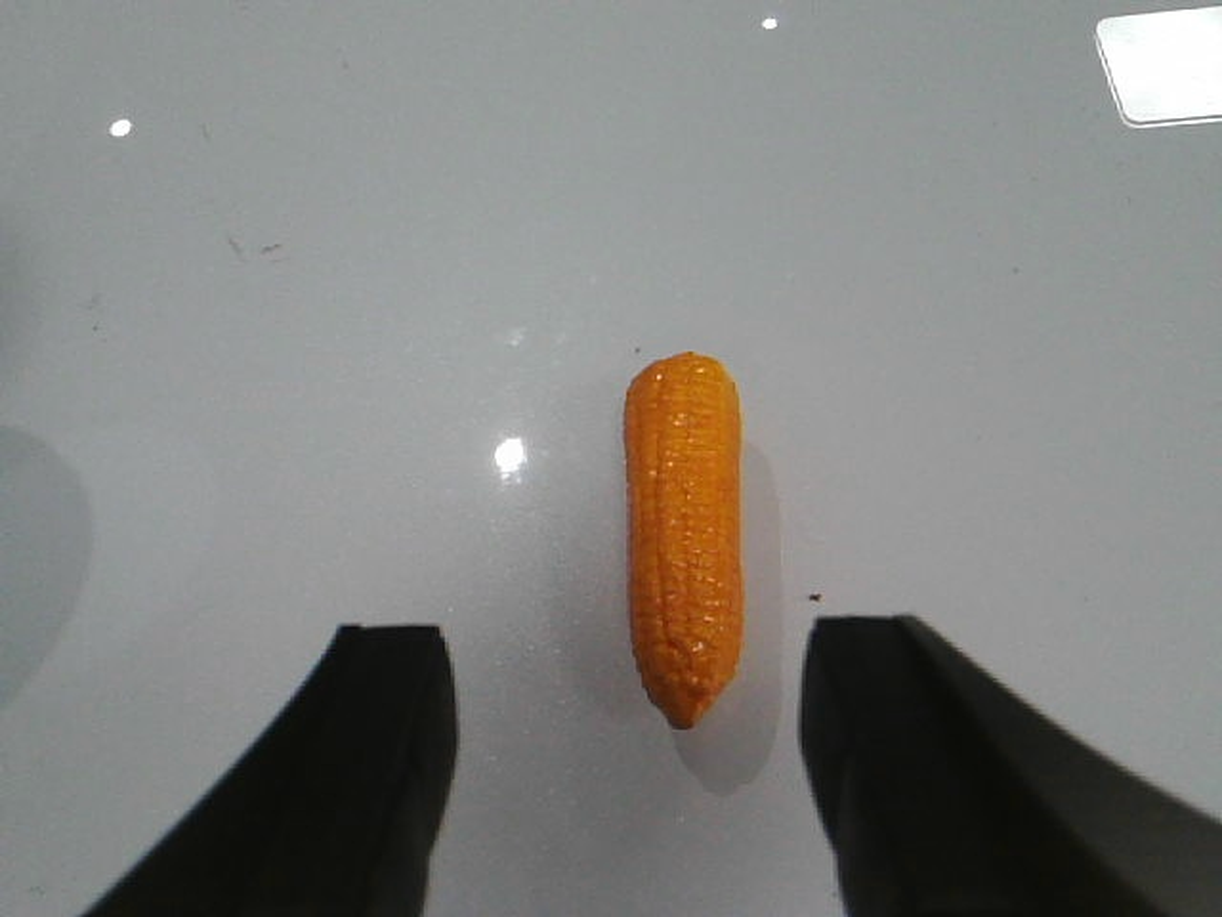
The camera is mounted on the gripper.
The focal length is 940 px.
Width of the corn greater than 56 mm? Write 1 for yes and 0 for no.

0

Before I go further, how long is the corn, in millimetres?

134 mm

